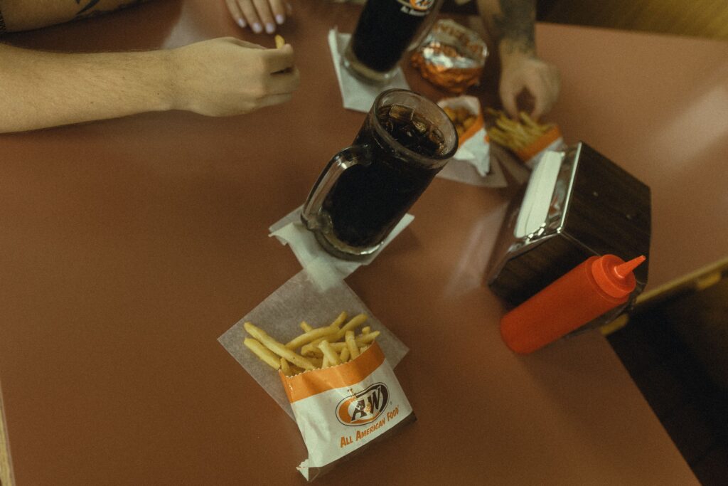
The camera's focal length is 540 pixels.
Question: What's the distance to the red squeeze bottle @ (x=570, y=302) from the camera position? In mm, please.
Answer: About 491 mm

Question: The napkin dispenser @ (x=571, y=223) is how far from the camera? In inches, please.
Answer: About 20.9 in

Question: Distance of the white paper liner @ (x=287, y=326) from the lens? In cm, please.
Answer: About 48.9 cm

